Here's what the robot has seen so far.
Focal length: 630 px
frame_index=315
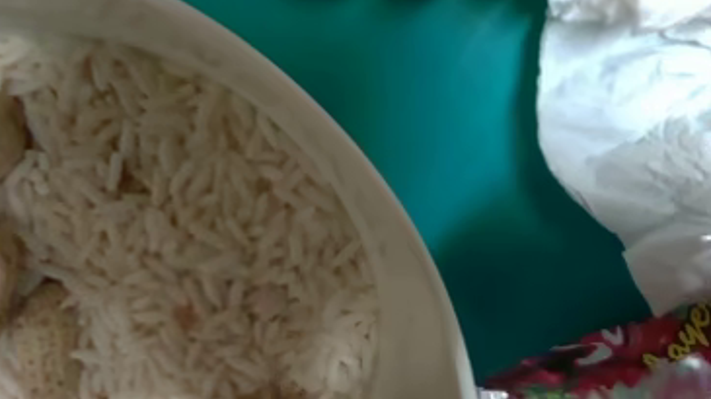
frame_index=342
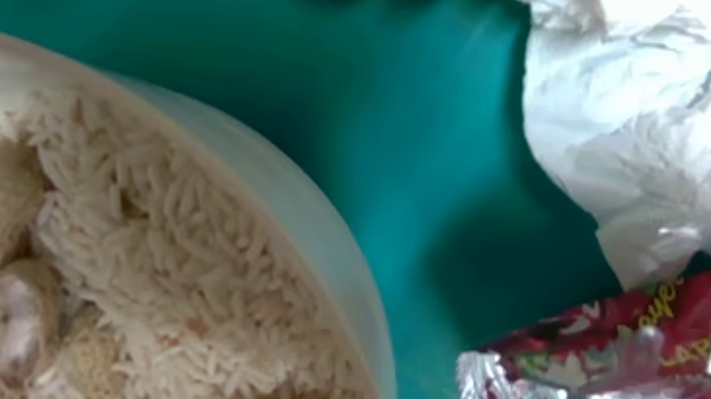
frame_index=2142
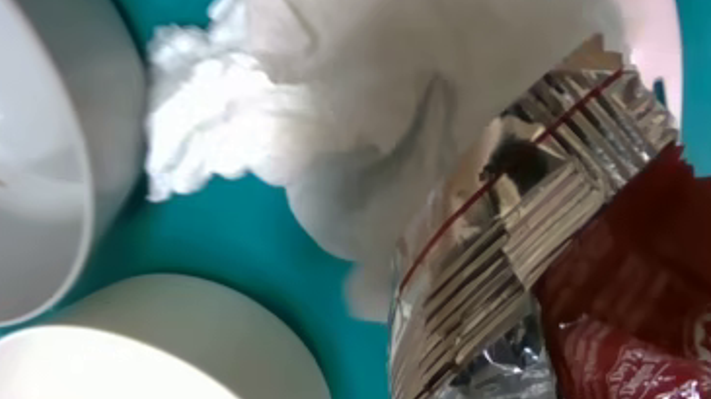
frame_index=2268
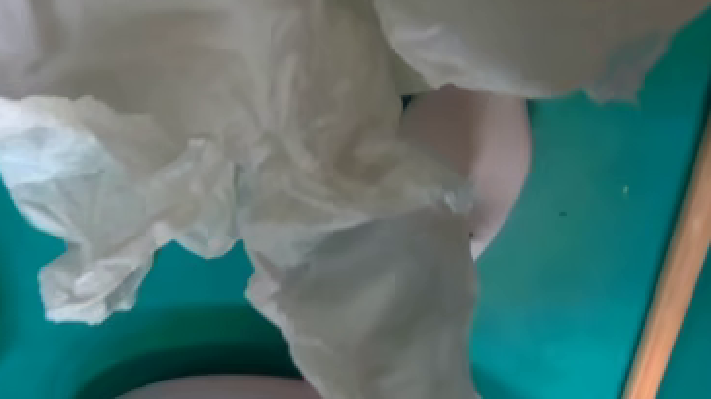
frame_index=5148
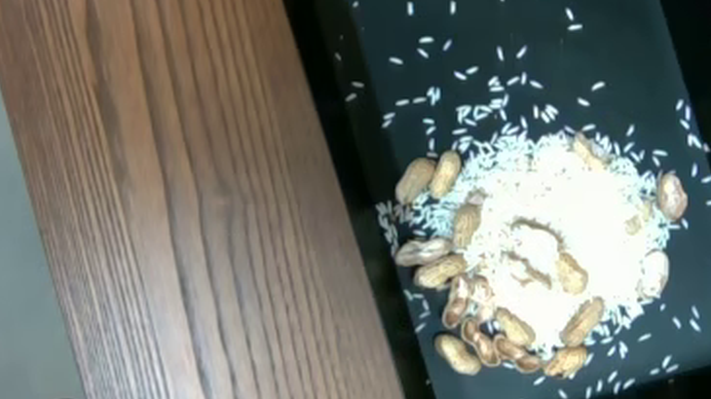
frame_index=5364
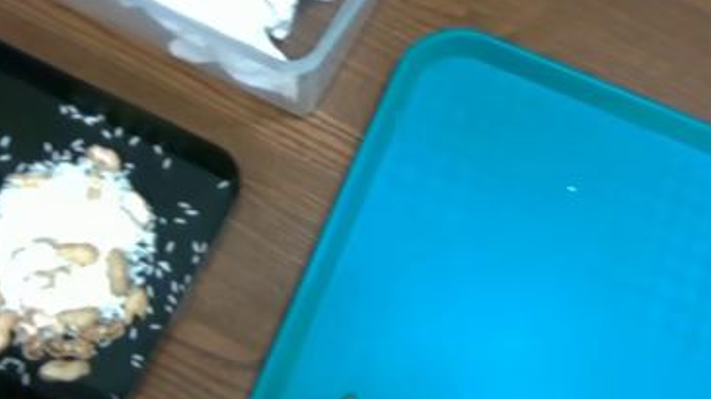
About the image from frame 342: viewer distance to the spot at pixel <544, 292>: 13.2 cm
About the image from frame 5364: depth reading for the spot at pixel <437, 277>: 40.9 cm
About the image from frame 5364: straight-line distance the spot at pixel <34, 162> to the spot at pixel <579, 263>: 36.3 cm
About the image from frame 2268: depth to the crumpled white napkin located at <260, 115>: 9.1 cm
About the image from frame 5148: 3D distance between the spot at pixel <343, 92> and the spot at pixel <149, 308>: 15.6 cm
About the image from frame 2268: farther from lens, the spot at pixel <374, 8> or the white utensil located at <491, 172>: the white utensil located at <491, 172>
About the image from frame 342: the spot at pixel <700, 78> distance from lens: 11.5 cm
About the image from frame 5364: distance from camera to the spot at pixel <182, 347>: 39.8 cm
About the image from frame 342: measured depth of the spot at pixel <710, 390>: 5.8 cm
